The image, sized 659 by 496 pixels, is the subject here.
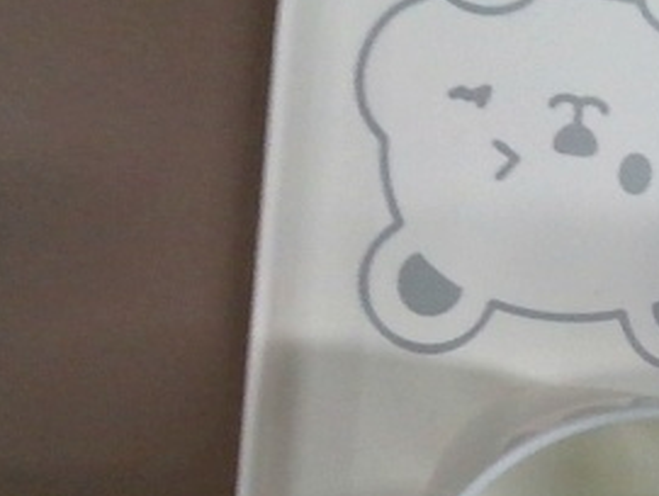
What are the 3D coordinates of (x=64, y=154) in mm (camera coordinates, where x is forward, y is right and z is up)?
(216, -57, 20)

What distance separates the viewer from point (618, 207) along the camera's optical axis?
0.709 feet

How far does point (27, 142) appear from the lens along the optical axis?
216mm

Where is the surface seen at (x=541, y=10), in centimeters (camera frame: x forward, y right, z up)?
(21.3, 4.9, 5.5)

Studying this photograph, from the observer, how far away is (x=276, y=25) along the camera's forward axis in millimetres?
203

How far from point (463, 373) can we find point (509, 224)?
0.118 feet

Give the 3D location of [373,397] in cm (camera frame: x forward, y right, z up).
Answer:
(21.7, 1.0, -3.4)

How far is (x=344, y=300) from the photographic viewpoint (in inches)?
8.49

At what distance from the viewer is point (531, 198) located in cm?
21.6

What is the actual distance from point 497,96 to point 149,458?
0.374ft

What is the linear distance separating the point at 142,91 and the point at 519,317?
0.324 feet

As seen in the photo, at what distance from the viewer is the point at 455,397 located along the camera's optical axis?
0.217 metres

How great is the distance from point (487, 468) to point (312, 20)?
11.0cm

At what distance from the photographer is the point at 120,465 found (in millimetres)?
219

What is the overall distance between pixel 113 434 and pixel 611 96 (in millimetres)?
138

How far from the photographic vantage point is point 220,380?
21.9 centimetres

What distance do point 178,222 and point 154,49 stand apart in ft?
0.126

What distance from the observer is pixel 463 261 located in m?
0.216
